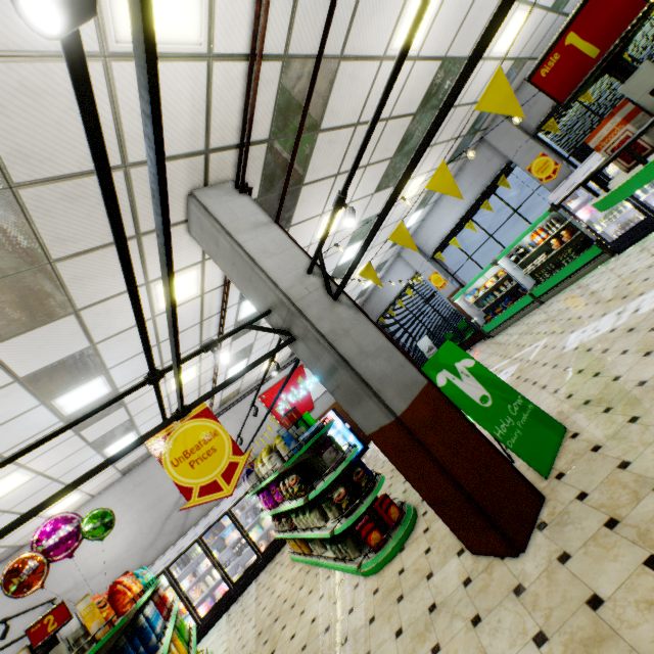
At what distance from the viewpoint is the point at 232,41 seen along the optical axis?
9.61 feet

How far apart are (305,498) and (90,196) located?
4.72 metres

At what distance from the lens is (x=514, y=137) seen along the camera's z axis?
30.9ft

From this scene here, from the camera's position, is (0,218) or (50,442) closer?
(0,218)

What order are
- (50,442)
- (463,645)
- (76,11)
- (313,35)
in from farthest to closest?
1. (50,442)
2. (313,35)
3. (463,645)
4. (76,11)

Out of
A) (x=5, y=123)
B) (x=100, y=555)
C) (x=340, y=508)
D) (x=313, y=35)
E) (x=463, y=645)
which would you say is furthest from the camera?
(x=100, y=555)

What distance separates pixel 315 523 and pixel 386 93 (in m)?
5.93

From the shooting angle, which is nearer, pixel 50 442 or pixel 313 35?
pixel 313 35

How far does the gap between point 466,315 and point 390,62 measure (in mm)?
10340

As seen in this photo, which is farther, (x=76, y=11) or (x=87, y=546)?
(x=87, y=546)

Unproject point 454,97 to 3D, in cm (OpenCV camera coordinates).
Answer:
(77, -139, 198)

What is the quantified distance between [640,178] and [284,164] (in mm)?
4337

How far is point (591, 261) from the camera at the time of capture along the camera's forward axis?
29.2ft

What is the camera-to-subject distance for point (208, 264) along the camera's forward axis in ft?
17.0

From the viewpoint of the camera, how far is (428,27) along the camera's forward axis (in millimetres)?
4602

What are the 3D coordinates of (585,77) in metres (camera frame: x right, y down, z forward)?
(1.04, -1.00, 1.31)

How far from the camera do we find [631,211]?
8328mm

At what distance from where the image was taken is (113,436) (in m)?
7.66

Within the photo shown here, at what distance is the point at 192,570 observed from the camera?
9.70 metres

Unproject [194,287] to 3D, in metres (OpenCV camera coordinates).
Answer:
(-2.18, -0.65, 5.39)

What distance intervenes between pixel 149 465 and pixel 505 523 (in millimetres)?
11315

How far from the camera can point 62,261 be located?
133 inches

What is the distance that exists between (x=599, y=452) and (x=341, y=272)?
26.7ft
